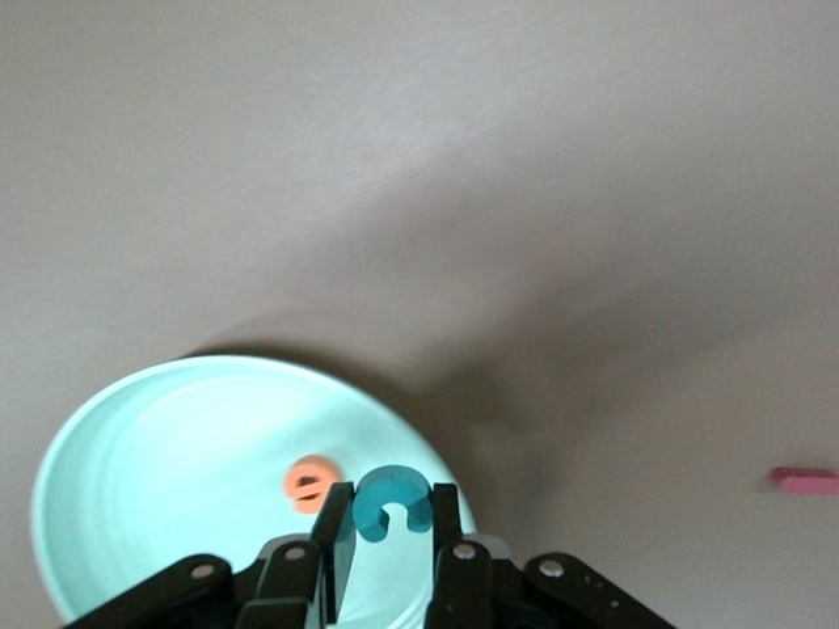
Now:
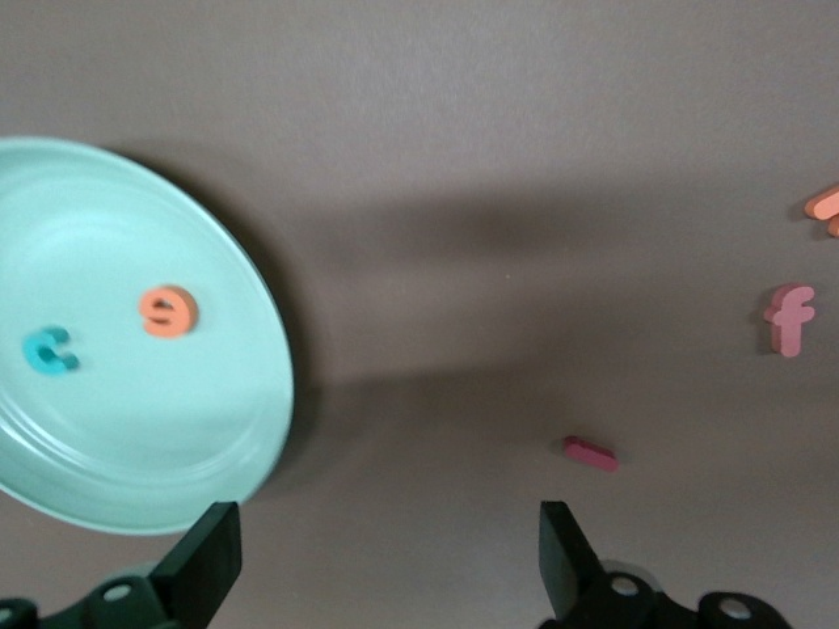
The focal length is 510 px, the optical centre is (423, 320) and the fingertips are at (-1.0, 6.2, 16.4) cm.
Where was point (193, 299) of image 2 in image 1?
[332, 463]
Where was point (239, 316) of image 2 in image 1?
[384, 464]
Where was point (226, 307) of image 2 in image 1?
[366, 458]
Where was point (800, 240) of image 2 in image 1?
out of view
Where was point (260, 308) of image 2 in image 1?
[401, 446]
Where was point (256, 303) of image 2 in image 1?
[395, 443]
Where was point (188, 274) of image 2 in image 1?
[318, 439]
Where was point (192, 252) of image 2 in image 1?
[317, 417]
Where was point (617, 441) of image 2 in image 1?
[831, 456]
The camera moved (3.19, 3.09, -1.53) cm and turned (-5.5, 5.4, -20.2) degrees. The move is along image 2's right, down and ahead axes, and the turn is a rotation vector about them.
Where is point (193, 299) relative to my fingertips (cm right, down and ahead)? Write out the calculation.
Same point in image 1: (332, 463)
Lens distortion: small
Without the rotation = (332, 463) rotated by (5.5, -5.4, 20.2) degrees = (249, 367)
Disparity in y = 367 − 299 = 68 px
Pixels from centre = 367 − 320 = 47 px
Depth = (focal length × move down − pixels from centre × move ahead) / disparity = (510 × 3.09 − 47 × (-1.53)) / 68 = (1575.9 − (-71.91)) / 68 = 1647.81 / 68 = 24.2 cm
Right of the camera = (x − centre x) × depth / focal length = (193 − 423) × 24.2 / 510 = -10.9 cm
Down from the camera = (y − centre y) × depth / focal length = (299 − 320) × 24.2 / 510 = -1.0 cm
From the fingertips = (right, down, depth) − fingertips = (-10.9, -1.0, 24.2) − (-1.0, 6.2, 16.4) = (-9.9, -7.2, 7.8) cm
Between the fingers? no
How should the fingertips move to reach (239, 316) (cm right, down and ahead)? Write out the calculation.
Same point in image 1: (384, 464)
Lens distortion: small
Without the rotation = (384, 464) rotated by (5.5, -5.4, 20.2) degrees = (299, 385)
Disparity in y = 385 − 316 = 69 px
Pixels from centre = 385 − 320 = 65 px
Depth = (focal length × move down − pixels from centre × move ahead) / disparity = (510 × 3.09 − 65 × (-1.53)) / 69 = (1575.9 − (-99.45)) / 69 = 1675.35 / 69 = 24.3 cm
Right of the camera = (x − centre x) × depth / focal length = (239 − 423) × 24.3 / 510 = -8.8 cm
Down from the camera = (y − centre y) × depth / focal length = (316 − 320) × 24.3 / 510 = -0.2 cm
From the fingertips = (right, down, depth) − fingertips = (-8.8, -0.2, 24.3) − (-1.0, 6.2, 16.4) = (-7.8, -6.4, 7.9) cm
Between the fingers? no
